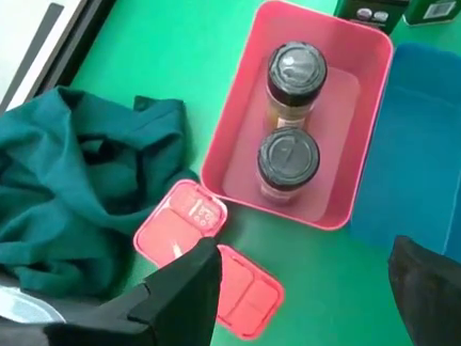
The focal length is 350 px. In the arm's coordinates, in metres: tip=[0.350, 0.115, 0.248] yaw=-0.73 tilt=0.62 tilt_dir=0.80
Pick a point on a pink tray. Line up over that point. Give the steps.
Pink tray: pixel (349, 186)
Going straight down, the gripper lands at: (276, 281)
Error right in the image ≈ 0.062 m
Error up in the image ≈ 0.078 m
Image right, in the arm's axes = (cos(yaw), sin(yaw)) = (cos(-0.73), sin(-0.73)) = (0.745, -0.667)
Image up, in the arm's axes = (-sin(yaw), cos(yaw)) = (0.667, 0.745)
Move = error right × image right + error up × image up = 0.062 × (0.745, -0.667) + 0.078 × (0.667, 0.745) = (0.098, 0.017) m
Target = tip + move = (0.350, 0.115) + (0.098, 0.017) = (0.448, 0.132) m
Distance to move = √(0.098² + 0.017²) = 0.099 m
Already lined up (within 0.02 m)? 0.099 ≥ 0.02, so no
